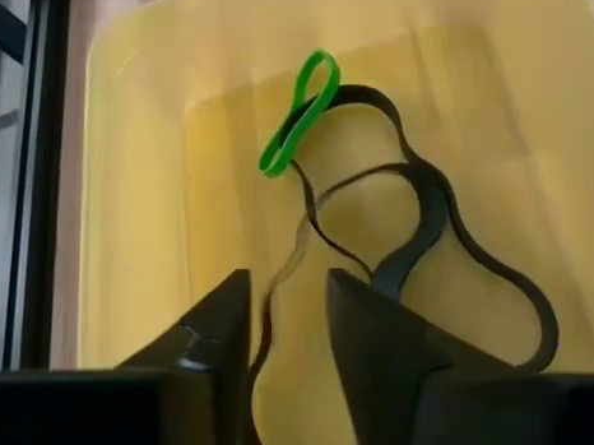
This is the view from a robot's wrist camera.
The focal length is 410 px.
With respect to the fingers, the yellow bin at (492, 60) is located on the right.
Only counting the approach direction, the yellow bin at (492, 60) is forward of the fingertip plane by 10.0cm.
The TCP, moving up or down in the tool frame to center on the yellow bin at (492, 60), needs to go 6.0cm up.
